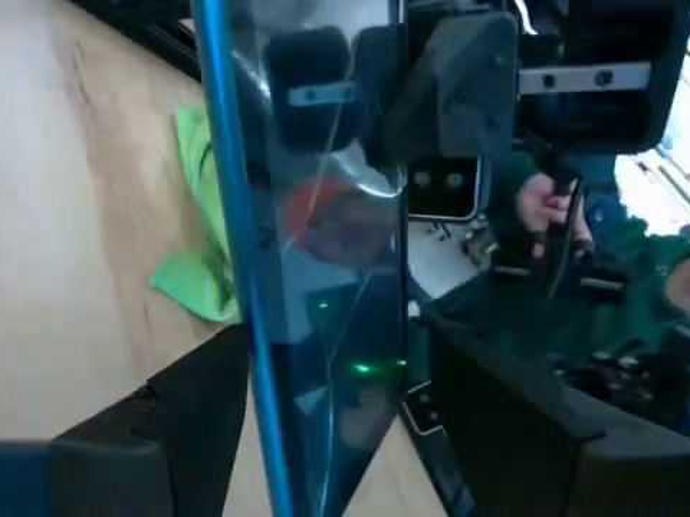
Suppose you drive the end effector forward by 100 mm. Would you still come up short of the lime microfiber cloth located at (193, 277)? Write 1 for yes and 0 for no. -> 1
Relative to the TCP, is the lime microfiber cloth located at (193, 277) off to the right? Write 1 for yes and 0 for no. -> 0
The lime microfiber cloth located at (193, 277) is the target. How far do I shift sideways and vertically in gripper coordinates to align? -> 81 mm to the left / 61 mm down
